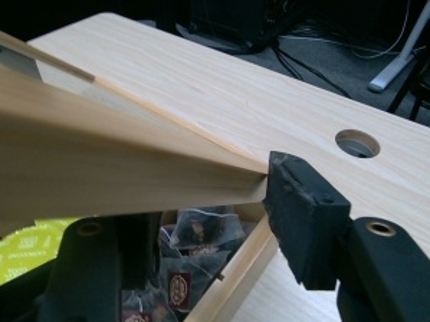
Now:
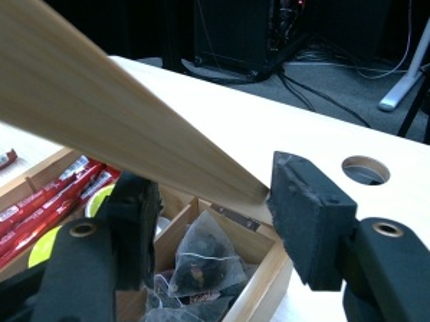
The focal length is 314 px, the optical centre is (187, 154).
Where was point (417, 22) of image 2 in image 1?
[416, 3]
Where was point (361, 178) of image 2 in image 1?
[353, 152]
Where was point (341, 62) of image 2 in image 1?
[336, 39]
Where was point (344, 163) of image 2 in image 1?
[337, 135]
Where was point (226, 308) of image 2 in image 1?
[225, 260]
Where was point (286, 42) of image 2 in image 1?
[284, 14]
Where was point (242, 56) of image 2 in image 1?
[238, 26]
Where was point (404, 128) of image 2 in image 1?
[393, 108]
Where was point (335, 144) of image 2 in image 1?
[330, 117]
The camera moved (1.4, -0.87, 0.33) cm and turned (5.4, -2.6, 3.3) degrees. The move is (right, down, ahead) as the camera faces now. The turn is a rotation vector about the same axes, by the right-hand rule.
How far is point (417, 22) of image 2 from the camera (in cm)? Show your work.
Same point in image 1: (416, 3)
Lens distortion: small
Corrected for the turn = (416, 3) rotated by (-5.4, 2.6, -3.3) degrees = (420, 21)
Parallax in x = 420 - 417 = 3 px, too small to triangulate
Depth by eye ≈ 169.0 cm
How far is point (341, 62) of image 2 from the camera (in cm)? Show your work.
Same point in image 1: (336, 39)
Lens distortion: small
Corrected for the turn = (336, 39) rotated by (-5.4, 2.6, -3.3) degrees = (343, 61)
Parallax in x = 343 - 341 = 2 px, too small to triangulate
Depth by eye ≈ 199.2 cm
